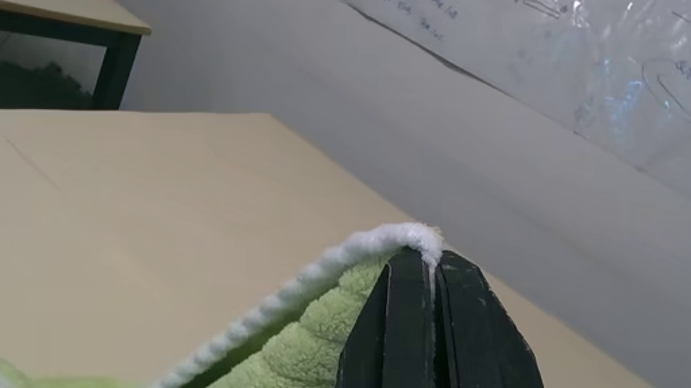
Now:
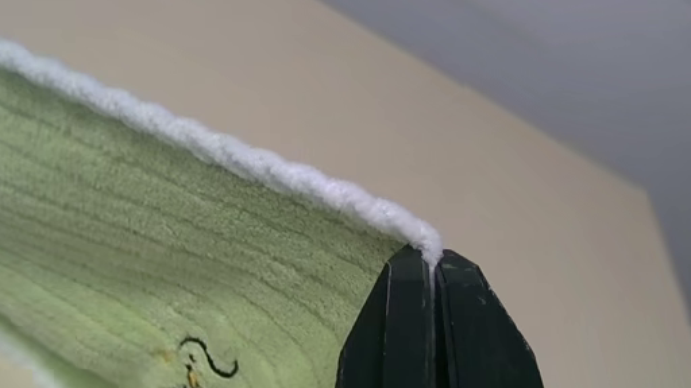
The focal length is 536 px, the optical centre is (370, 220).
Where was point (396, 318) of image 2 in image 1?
on the gripper
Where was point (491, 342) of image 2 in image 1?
on the gripper
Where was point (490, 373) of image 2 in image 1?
on the gripper
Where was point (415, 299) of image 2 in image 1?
on the gripper
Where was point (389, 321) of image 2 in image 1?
on the gripper
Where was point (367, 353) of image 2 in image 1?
on the gripper
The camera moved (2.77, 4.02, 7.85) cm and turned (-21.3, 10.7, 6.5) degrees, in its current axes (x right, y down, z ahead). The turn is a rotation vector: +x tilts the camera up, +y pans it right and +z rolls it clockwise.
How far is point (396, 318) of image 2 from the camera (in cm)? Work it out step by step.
Same point in image 1: it moves with the camera, so can't triangulate
Depth ≈ 9.6 cm
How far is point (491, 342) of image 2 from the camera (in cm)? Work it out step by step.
Same point in image 1: it moves with the camera, so can't triangulate
Depth ≈ 8.9 cm
